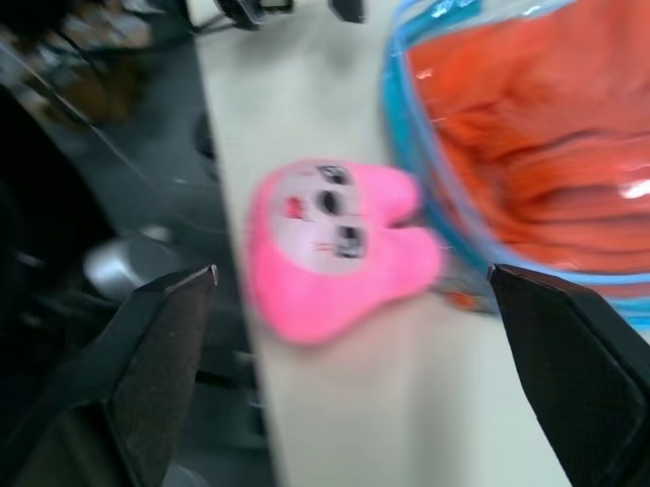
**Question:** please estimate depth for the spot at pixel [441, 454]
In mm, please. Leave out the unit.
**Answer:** 170

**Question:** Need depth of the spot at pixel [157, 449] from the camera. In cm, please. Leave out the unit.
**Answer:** 6.7

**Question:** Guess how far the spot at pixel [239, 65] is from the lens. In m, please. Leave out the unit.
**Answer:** 0.383

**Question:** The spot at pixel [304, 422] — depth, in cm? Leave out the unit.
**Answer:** 18.9

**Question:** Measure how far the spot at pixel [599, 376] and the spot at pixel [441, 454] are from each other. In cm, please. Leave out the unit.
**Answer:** 12.9

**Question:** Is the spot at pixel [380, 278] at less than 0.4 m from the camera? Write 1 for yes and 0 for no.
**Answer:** 1

